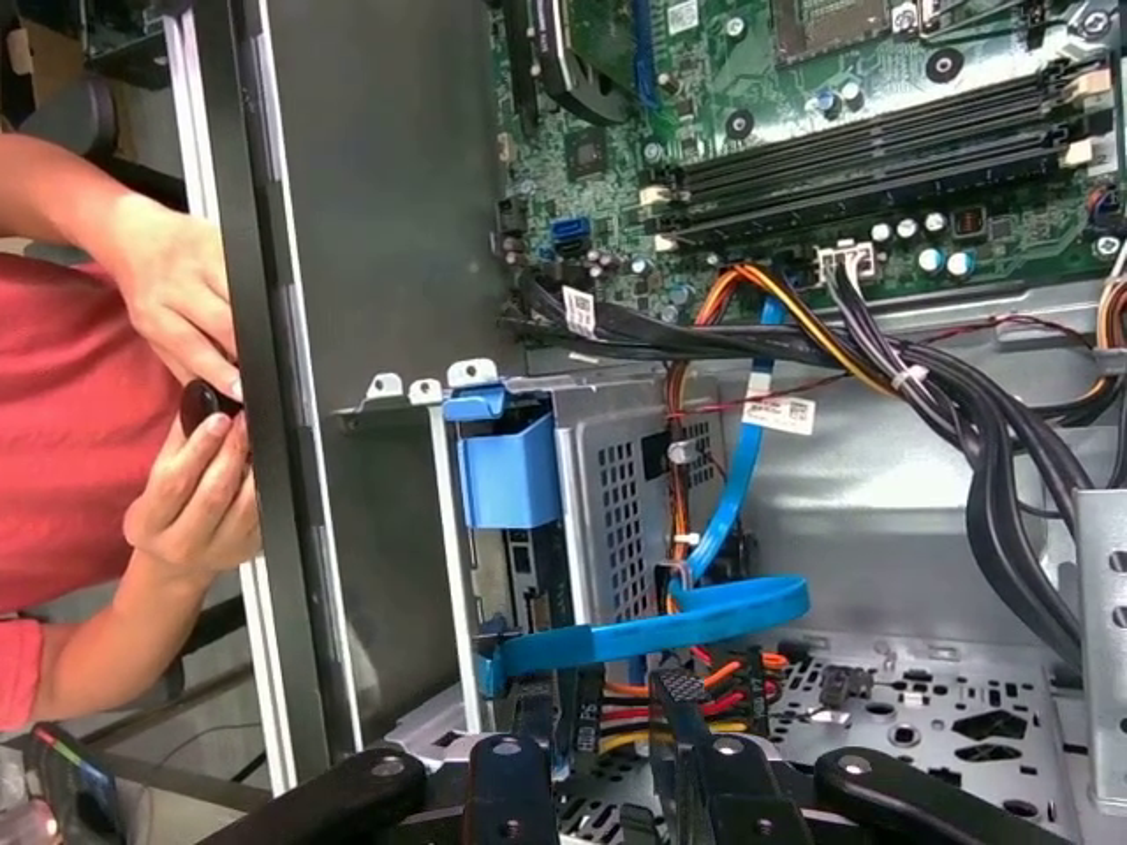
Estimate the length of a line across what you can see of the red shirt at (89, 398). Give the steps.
True span ≈ 31.8 cm
Opposite edges: (89, 270), (89, 585)
Span in pixels = 585 - 270 = 315 px
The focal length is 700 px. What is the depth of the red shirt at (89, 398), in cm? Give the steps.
Depth = focal length * true span / span in pixels = 700 * 31.8 / 315 = 70.7 cm
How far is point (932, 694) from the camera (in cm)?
26.2
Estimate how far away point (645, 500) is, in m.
0.241
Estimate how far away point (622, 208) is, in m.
0.320
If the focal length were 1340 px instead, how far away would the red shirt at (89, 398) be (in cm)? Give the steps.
Depth = focal length * true span / span in pixels = 1340 * 31.8 / 315 = 135.3 cm
